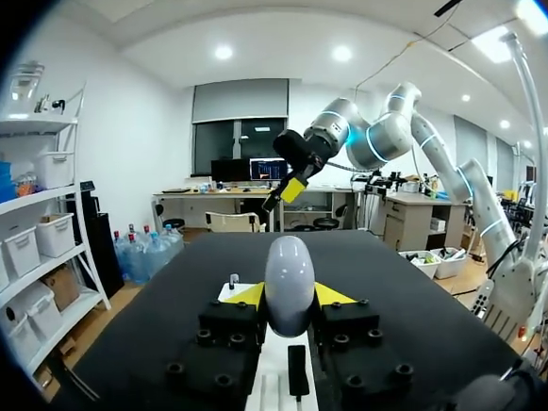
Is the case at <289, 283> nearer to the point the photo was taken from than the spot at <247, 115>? yep
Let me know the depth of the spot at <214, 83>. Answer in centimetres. 279.3 cm
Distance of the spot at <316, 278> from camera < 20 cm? nope
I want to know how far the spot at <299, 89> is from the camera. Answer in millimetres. 2728 mm
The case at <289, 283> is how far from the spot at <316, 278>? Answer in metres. 0.375 m
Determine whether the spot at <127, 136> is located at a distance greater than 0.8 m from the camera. yep
